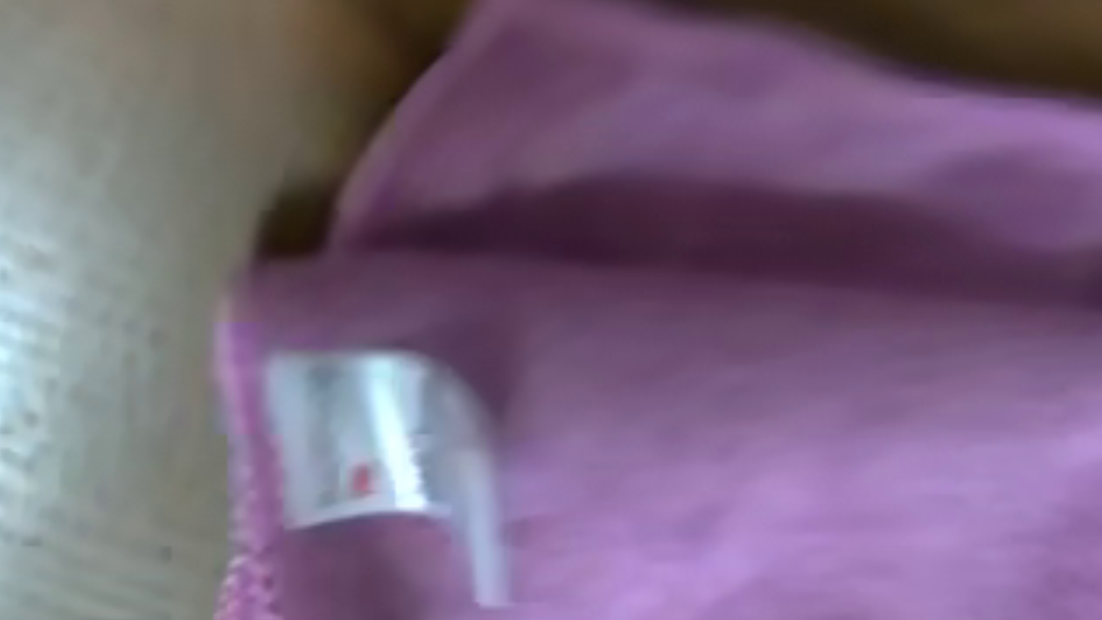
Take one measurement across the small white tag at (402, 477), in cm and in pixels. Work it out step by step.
Actual size ≈ 2.5 cm
Opposite edges: (285, 494), (492, 465)
Apparent size = √((492 − 285)² + (494 − 465)²) = 209 px
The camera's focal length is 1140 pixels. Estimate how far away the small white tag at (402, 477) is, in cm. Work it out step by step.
Depth = focal length × actual size / apparent size = 1140 × 2.5 / 209 = 13.6 cm
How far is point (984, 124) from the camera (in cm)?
15.5
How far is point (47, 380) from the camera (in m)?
0.154
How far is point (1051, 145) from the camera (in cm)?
15.8
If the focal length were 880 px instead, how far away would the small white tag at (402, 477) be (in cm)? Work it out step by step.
Depth = focal length × actual size / apparent size = 880 × 2.5 / 209 = 10.5 cm
